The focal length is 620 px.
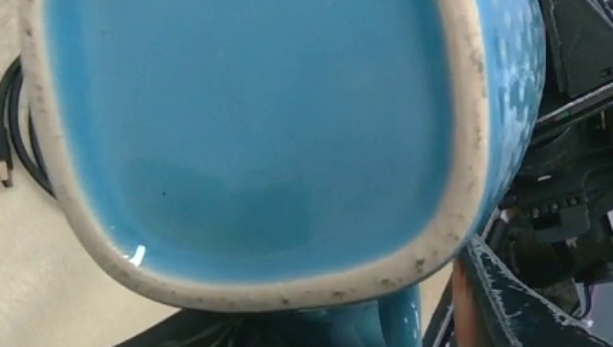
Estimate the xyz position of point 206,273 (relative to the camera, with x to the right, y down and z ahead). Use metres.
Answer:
(-0.011, 0.011, 0.074)

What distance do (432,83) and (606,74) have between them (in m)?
0.132

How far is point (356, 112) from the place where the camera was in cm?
6.4

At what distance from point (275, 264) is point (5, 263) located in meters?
0.373

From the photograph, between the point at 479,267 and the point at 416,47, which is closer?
the point at 416,47

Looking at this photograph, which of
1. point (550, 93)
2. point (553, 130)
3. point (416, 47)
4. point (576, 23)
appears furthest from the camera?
point (553, 130)

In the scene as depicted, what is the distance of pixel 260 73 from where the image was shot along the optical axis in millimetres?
65

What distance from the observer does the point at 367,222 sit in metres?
0.067

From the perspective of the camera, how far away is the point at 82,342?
0.405 m

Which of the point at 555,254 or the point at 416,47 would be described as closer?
the point at 416,47

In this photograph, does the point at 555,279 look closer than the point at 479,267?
No

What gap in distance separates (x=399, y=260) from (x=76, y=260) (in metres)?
0.387

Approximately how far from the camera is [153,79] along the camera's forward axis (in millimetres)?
68

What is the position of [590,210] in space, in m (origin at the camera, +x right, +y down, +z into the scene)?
(0.156, 0.021, 0.319)

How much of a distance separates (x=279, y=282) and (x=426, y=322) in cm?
50.5

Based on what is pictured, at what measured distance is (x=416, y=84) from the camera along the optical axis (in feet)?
0.201

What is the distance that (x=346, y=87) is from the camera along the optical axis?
63 mm

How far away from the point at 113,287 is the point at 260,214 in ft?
1.250

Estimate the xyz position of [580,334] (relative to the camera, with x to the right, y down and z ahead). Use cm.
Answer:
(3.7, 2.2, 8.0)

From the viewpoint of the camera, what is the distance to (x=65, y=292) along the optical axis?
1.348 ft

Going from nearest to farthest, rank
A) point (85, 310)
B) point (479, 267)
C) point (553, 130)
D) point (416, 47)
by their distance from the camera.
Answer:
point (416, 47) < point (479, 267) < point (553, 130) < point (85, 310)

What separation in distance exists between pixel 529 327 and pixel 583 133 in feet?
0.692

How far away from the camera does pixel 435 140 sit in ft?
0.205
